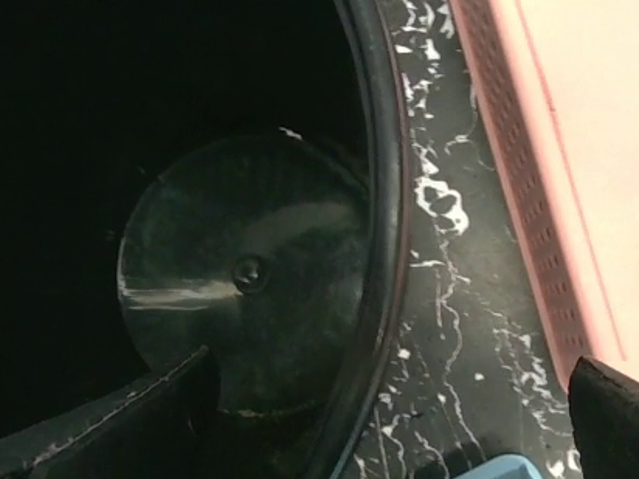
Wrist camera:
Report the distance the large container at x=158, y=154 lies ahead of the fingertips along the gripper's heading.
11.0 cm
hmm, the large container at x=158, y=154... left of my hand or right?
left
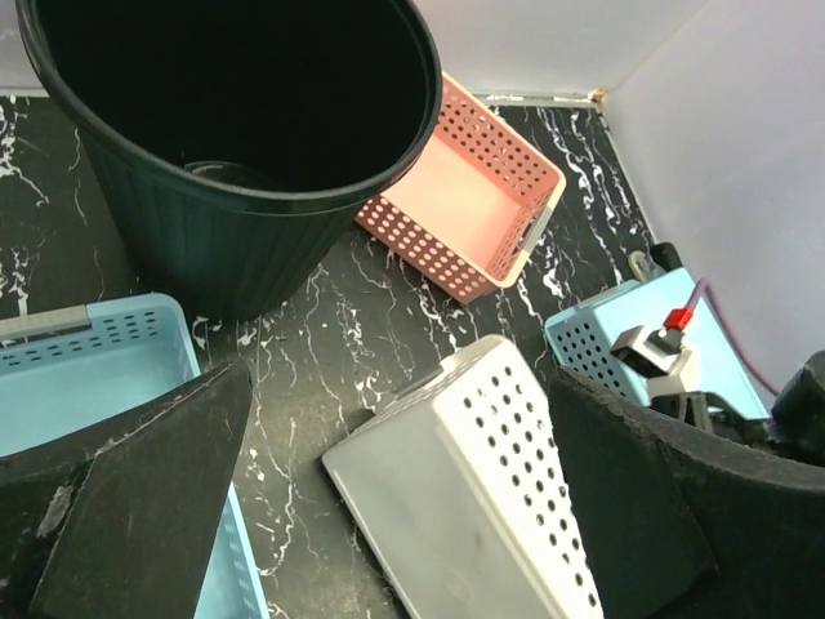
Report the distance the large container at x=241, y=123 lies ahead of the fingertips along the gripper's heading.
37.0 cm
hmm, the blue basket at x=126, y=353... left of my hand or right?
left
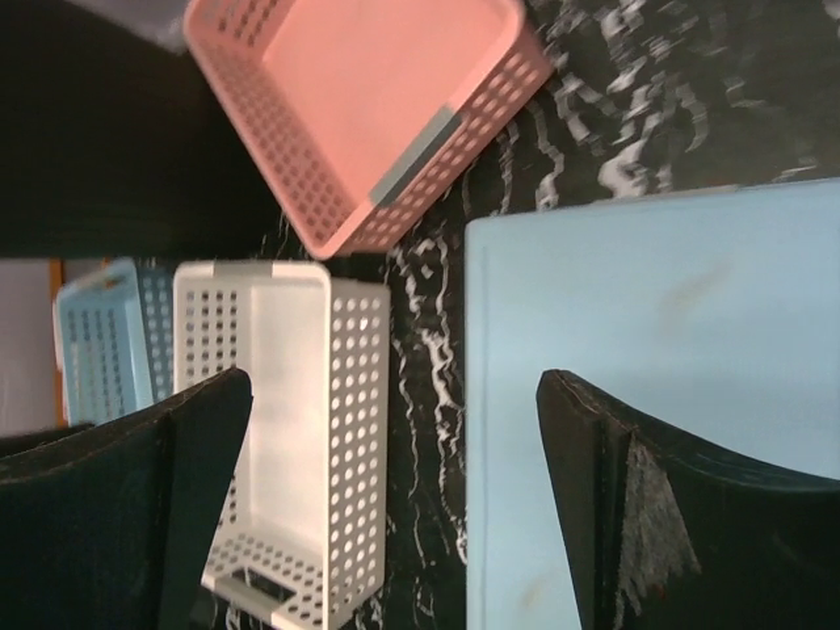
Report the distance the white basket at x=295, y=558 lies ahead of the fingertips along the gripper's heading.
5.8 cm
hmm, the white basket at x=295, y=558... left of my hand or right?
left
